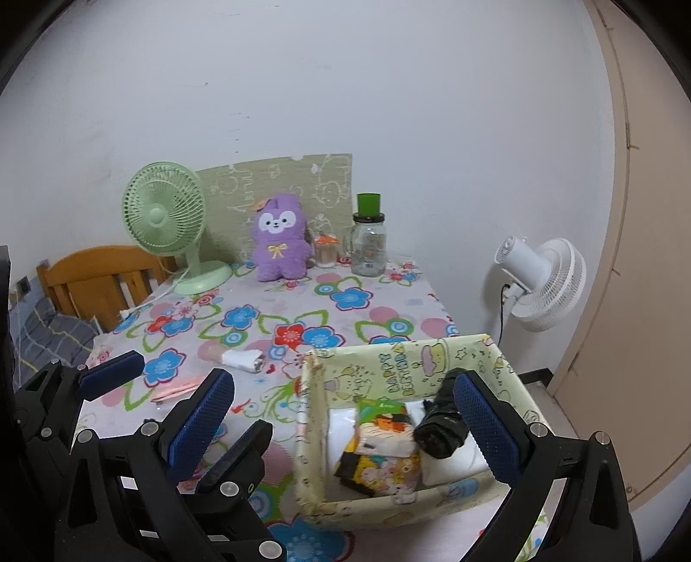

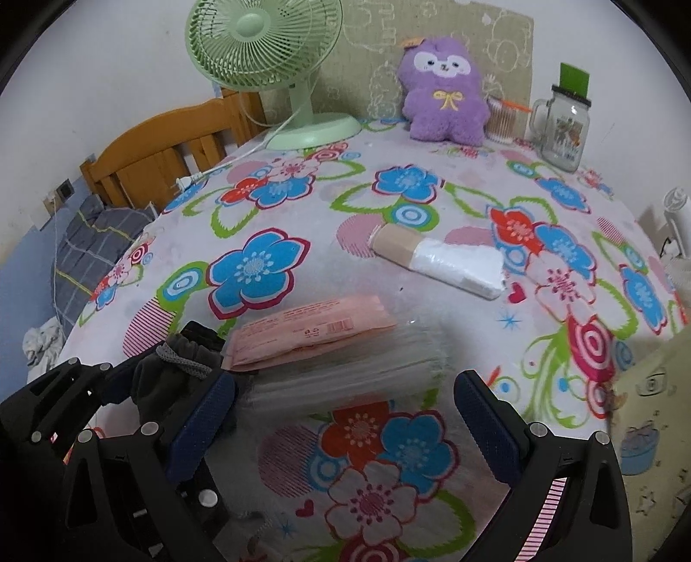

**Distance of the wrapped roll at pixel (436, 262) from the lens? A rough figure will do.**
6 inches

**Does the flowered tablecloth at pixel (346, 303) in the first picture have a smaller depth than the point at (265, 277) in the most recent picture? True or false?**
false

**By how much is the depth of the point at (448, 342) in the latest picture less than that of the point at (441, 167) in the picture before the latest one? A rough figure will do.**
19 inches

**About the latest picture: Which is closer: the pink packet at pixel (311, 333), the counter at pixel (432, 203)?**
the pink packet

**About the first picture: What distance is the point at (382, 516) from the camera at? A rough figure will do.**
5 inches

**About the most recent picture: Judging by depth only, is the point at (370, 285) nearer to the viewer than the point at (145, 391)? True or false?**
false

